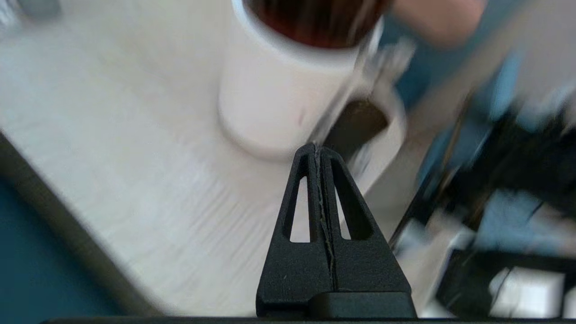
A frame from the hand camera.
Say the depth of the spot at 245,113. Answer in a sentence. From the viewpoint of this photo, the spot at 245,113 is 46.4 cm away.
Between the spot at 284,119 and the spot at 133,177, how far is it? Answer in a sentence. A string stretched from the spot at 133,177 to the spot at 284,119 would measure 26.3 cm.
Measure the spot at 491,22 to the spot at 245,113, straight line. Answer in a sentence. The estimated distance from the spot at 245,113 to the spot at 491,22 is 105.4 cm.
